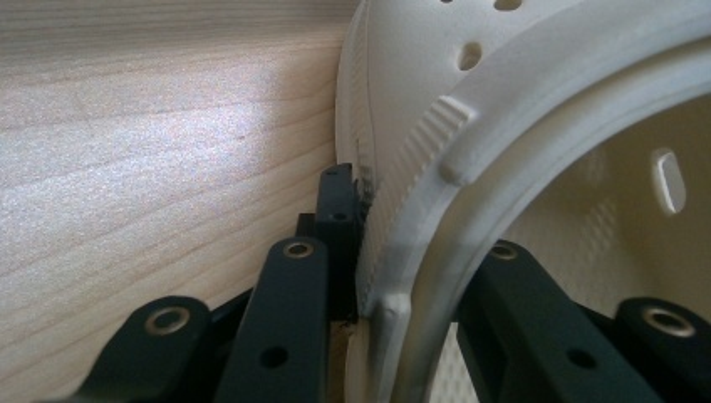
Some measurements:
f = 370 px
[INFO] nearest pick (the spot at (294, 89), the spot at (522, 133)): the spot at (522, 133)
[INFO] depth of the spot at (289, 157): 13.5 centimeters
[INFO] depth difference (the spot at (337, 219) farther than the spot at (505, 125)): 2.6 centimeters
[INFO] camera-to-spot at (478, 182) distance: 6.7 centimeters
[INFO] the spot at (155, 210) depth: 10.7 centimeters
